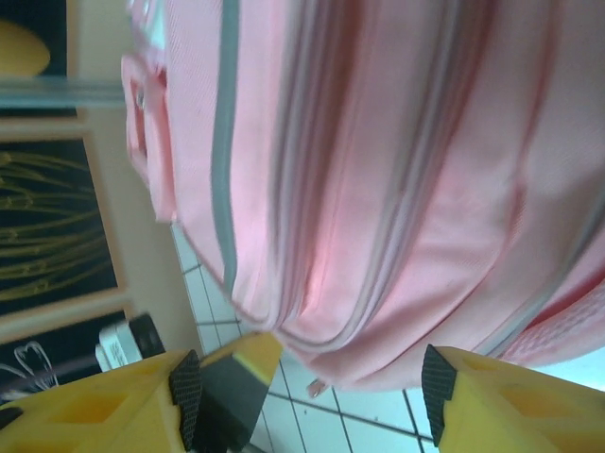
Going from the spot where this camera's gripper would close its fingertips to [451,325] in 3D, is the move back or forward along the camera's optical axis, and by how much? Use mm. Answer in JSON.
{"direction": "forward", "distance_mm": 52}

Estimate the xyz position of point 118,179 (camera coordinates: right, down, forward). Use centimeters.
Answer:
(-37.1, -10.2, 75.0)

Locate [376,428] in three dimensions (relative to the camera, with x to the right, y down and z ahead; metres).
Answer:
(0.066, 0.176, 0.327)

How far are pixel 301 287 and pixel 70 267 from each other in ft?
2.15

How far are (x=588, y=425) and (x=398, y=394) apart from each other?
260 mm

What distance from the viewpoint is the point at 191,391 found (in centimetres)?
8.9

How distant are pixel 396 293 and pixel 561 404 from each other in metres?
0.09

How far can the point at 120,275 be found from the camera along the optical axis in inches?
28.02

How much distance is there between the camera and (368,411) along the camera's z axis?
0.33 m

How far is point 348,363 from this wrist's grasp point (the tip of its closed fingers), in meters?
0.10

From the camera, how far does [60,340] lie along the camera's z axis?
2.112 feet

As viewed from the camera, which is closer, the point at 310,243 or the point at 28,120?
the point at 310,243

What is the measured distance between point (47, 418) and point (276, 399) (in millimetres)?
463

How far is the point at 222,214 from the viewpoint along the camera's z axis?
18.8cm

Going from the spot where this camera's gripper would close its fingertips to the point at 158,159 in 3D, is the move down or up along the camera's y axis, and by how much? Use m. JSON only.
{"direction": "up", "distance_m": 0.086}

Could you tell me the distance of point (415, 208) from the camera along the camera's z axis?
132mm

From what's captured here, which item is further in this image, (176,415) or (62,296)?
(62,296)

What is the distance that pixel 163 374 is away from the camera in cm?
7.6

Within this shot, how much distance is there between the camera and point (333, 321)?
175 mm

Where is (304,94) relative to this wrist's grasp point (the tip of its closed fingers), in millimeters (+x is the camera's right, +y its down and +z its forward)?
(-1, -78, 27)

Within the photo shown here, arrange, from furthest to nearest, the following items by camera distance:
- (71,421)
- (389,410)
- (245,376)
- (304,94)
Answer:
(389,410)
(245,376)
(304,94)
(71,421)

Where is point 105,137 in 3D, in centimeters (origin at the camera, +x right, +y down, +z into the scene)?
(-40.3, -19.1, 75.9)

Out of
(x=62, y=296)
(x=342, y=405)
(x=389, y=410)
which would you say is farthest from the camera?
(x=62, y=296)

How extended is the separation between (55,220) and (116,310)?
0.657 ft

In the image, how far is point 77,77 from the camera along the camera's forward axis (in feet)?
2.35

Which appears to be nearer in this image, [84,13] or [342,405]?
[342,405]

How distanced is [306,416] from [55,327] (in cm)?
48.8
